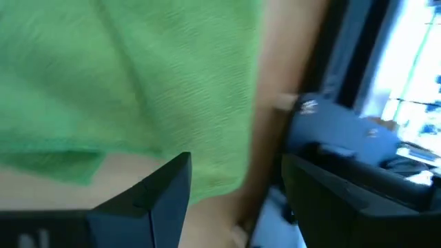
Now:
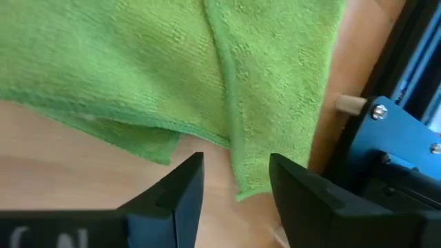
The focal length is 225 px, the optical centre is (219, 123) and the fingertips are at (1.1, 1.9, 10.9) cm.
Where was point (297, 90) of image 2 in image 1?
[221, 96]
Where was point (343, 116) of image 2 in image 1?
[282, 112]
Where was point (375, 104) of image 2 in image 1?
[304, 100]
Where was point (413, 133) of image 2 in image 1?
[346, 122]
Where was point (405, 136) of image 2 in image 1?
[339, 125]
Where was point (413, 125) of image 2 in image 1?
[344, 115]
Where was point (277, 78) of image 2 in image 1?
[198, 87]
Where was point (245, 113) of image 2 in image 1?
[170, 124]
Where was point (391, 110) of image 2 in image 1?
[321, 104]
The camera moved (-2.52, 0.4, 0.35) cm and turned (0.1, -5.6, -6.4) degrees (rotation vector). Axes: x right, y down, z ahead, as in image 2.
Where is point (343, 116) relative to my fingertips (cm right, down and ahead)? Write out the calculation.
In image 1: (282, 112)
Lens distortion: small
Corrected for the turn = (282, 112) rotated by (-0.1, 5.6, 6.4) degrees = (307, 121)
Parallax in x = 307 − 343 = -36 px
Pixels from centre = 307 − 219 = 88 px
Depth = (focal length × move right − pixels from centre × move ahead) ÷ parallax = (225 × (-2.52) − 88 × 0.35) ÷ (-36) = (-567 − 30.8) ÷ (-36) = -597.8 ÷ (-36) = 16.6 cm
Right of the camera ≈ 9.3 cm
Down from the camera ≈ -0.5 cm
Offset = (right, down, depth) − fingertips = (9.3, -0.5, 16.6) − (1.1, 1.9, 10.9) = (8.2, -2.4, 5.7) cm
If I closed now, would that point be between the fingertips? no
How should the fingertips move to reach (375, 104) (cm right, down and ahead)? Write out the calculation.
In image 1: (304, 100)
Lens distortion: small
Corrected for the turn = (304, 100) rotated by (-0.1, 5.6, 6.4) degrees = (332, 111)
Parallax in x = 332 − 375 = -43 px
Pixels from centre = 332 − 219 = 113 px
Depth = (focal length × move right − pixels from centre × move ahead) ÷ parallax = (225 × (-2.52) − 113 × 0.35) ÷ (-43) = (-567 − 39.55) ÷ (-43) = -606.55 ÷ (-43) = 14.1 cm
Right of the camera = (x − centre x) × depth ÷ focal length = (375 − 219) × 14.1 ÷ 225 = 9.8 cm
Down from the camera = (y − centre y) × depth ÷ focal length = (104 − 123) × 14.1 ÷ 225 = -1.2 cm
Offset = (right, down, depth) − fingertips = (9.8, -1.2, 14.1) − (1.1, 1.9, 10.9) = (8.7, -3.1, 3.2) cm
If I closed now, would that point be between the fingertips? no
